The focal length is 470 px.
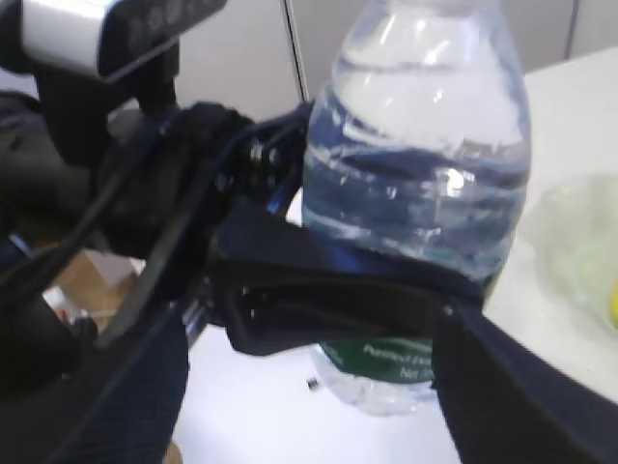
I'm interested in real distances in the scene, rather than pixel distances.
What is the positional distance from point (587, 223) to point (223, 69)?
1001mm

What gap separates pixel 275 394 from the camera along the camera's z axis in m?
0.452

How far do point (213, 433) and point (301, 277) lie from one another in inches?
14.13

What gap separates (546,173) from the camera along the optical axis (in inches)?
25.27

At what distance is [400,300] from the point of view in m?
0.129

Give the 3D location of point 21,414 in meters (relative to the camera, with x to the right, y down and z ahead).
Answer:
(-0.043, 0.030, 0.071)

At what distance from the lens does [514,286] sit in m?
0.505

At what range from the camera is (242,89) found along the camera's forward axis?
4.335 ft

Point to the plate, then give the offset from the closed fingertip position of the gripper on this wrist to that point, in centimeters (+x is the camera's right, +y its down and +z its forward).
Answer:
[574,242], offset (29.3, 0.6, 40.8)

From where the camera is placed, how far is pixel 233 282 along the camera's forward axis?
14.1 centimetres

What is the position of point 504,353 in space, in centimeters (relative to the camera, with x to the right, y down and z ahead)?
(3.6, 2.6, 8.9)

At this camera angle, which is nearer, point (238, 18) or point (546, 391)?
point (546, 391)

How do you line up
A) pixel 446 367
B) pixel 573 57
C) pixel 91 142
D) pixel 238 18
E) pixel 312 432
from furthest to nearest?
pixel 573 57
pixel 238 18
pixel 312 432
pixel 91 142
pixel 446 367

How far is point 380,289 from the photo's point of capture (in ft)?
0.427

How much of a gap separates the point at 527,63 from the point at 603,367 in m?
1.333

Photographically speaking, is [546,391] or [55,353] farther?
[55,353]

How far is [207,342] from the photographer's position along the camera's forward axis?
0.511 metres

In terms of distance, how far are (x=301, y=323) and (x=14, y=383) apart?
42.5 centimetres
